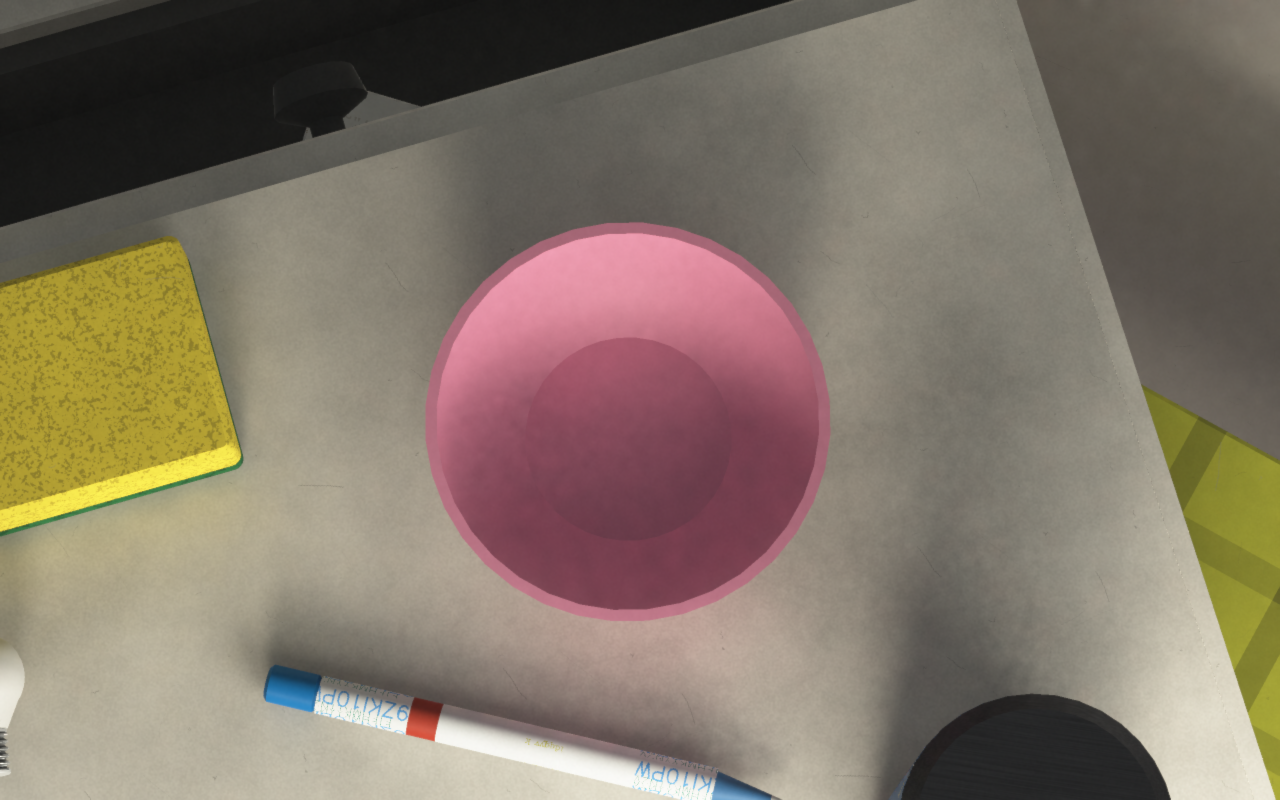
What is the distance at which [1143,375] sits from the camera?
2.24 metres

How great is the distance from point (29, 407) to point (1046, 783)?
29.6 cm

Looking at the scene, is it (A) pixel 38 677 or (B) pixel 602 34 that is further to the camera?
(B) pixel 602 34

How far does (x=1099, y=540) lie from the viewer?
1.06 metres

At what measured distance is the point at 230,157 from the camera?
4.141ft

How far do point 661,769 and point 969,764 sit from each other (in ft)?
0.44

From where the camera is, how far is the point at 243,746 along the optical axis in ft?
3.45

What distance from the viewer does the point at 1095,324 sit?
1072mm

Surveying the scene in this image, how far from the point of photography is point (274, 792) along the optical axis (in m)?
1.05

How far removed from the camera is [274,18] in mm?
1227

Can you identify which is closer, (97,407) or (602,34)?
(97,407)

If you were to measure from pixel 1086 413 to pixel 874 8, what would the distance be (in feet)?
0.42

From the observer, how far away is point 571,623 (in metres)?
1.06

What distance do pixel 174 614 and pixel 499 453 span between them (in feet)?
0.32

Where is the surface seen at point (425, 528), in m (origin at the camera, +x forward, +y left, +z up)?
(1.062, 0.058, -0.035)

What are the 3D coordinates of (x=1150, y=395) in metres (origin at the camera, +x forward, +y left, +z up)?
(1.528, -0.199, 0.002)

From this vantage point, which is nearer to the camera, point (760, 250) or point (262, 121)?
point (760, 250)
